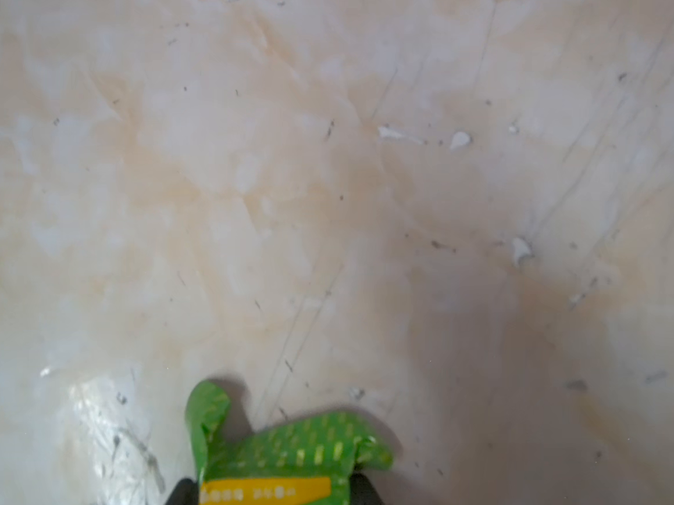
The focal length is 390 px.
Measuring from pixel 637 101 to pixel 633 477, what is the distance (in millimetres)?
105

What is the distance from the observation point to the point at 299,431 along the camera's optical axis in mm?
94

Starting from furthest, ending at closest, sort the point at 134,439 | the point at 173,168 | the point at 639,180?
the point at 639,180
the point at 173,168
the point at 134,439

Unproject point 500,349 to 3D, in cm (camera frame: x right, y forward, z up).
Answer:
(4.4, 11.6, -2.5)

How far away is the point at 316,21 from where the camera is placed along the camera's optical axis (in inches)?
5.37

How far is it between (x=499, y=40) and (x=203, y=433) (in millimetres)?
146

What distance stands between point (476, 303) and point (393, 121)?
5.7cm

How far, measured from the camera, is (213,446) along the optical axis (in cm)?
8.6

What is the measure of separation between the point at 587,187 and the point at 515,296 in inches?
1.60

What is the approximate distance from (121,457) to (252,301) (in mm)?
51

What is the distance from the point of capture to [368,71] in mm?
134

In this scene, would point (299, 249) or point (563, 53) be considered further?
point (563, 53)

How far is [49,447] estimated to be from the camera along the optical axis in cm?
8.9

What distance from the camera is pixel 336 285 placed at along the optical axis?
4.44 inches

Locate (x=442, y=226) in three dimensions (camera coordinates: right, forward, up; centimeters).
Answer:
(3.0, 12.3, 0.7)

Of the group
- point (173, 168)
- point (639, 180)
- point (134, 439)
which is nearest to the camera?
point (134, 439)

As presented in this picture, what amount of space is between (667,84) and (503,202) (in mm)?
69

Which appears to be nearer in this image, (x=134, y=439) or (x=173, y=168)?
(x=134, y=439)

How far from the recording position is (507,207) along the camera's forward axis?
12.8cm

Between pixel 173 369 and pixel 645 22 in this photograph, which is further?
pixel 645 22

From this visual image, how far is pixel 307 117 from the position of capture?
12.6 cm

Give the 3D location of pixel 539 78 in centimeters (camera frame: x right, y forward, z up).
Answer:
(6.3, 14.3, 5.1)

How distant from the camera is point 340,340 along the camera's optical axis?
10.9 cm
